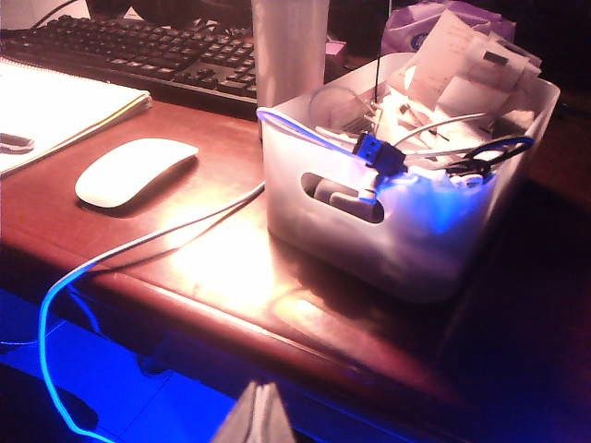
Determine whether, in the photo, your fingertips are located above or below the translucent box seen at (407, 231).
below

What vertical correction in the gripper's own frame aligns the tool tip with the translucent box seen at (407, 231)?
down by 38 millimetres

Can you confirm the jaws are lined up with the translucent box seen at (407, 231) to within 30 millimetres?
no

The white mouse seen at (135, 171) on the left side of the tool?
yes

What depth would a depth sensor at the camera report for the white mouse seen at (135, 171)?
about 370 millimetres

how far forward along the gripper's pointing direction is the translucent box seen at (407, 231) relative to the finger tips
about 138 millimetres

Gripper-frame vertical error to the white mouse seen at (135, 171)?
down by 60 millimetres

